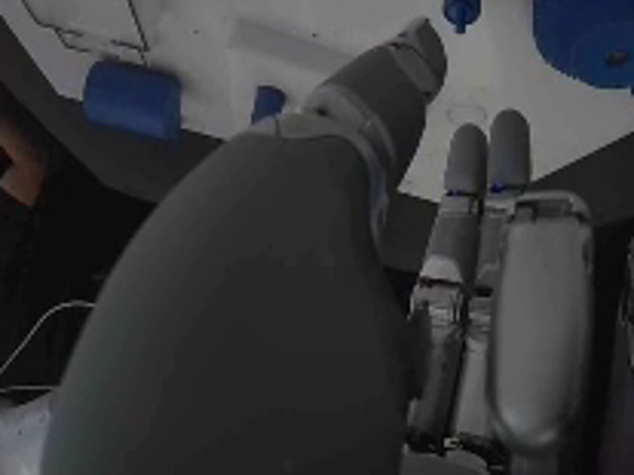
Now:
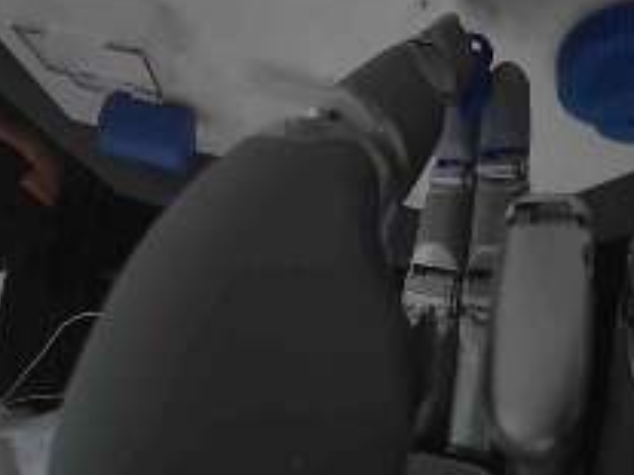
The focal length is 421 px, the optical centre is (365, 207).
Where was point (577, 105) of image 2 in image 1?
[553, 47]
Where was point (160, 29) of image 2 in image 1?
out of view
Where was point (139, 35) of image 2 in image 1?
out of view
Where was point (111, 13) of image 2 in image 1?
out of view
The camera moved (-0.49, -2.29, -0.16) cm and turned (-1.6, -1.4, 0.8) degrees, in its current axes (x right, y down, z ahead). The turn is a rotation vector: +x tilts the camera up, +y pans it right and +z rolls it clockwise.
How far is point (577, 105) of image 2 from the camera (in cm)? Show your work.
Match in image 1: (553, 47)
Lens distortion: too large to triangulate
Estimated depth: about 14.2 cm
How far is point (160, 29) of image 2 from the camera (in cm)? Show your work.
Match in image 1: out of view, so can't triangulate
Estimated depth: about 16.6 cm
